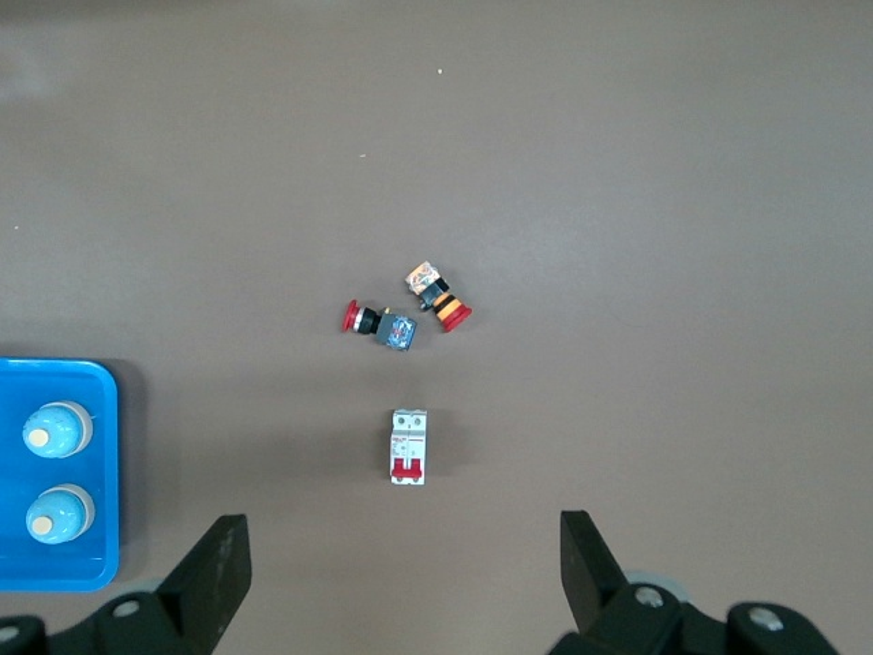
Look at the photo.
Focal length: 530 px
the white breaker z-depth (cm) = 55
